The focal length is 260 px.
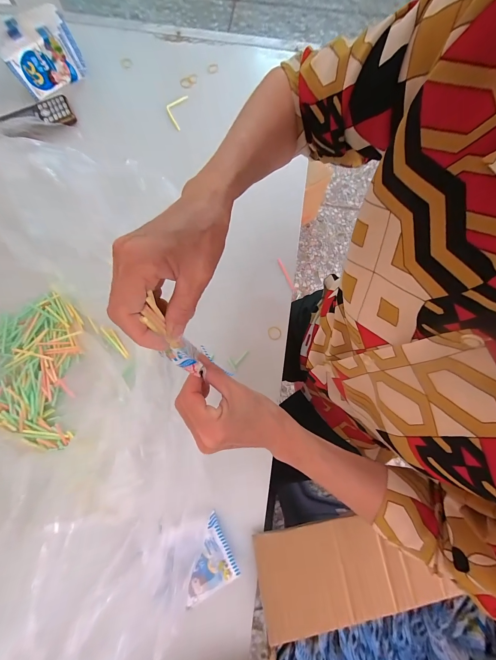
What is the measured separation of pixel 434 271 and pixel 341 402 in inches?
8.39

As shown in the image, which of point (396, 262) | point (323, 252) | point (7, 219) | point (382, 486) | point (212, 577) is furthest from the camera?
point (323, 252)

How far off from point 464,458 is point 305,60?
393mm

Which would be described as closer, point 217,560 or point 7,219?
point 217,560

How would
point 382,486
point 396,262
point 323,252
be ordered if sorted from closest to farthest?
point 396,262 < point 382,486 < point 323,252

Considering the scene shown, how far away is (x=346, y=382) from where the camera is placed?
307 millimetres

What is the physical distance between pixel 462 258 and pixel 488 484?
15.9 centimetres

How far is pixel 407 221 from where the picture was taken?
0.684 feet

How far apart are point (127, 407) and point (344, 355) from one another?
0.962ft

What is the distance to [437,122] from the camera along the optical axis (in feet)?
0.569

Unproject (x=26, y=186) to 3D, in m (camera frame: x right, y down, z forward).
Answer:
(-0.287, -0.186, 0.362)

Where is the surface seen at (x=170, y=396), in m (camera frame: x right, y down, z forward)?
(-0.108, 0.096, 0.378)

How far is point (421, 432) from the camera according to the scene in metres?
0.216

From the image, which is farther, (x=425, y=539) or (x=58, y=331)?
(x=58, y=331)

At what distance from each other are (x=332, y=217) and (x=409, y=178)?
115.3 centimetres

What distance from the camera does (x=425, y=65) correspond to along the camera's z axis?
181 millimetres

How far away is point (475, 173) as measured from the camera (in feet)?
0.560

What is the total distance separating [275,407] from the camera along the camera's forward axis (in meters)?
0.267

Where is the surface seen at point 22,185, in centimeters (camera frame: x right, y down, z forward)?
(-29.2, -18.7, 36.2)

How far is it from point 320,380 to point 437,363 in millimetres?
180

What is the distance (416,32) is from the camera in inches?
7.21

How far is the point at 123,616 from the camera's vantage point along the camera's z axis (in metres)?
0.279
